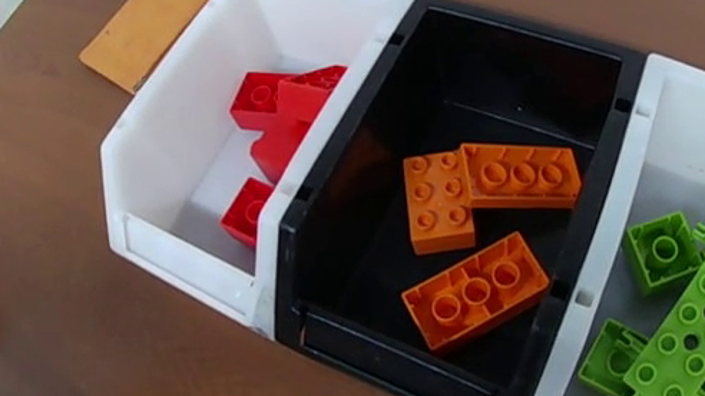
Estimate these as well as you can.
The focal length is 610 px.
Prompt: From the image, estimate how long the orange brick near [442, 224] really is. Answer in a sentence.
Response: It measures roughly 4.9 cm.

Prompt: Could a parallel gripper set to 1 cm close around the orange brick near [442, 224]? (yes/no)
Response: no

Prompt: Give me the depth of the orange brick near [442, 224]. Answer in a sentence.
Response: I'd say 29.6 cm.

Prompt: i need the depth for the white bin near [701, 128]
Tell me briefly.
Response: Maybe 26.7 cm.

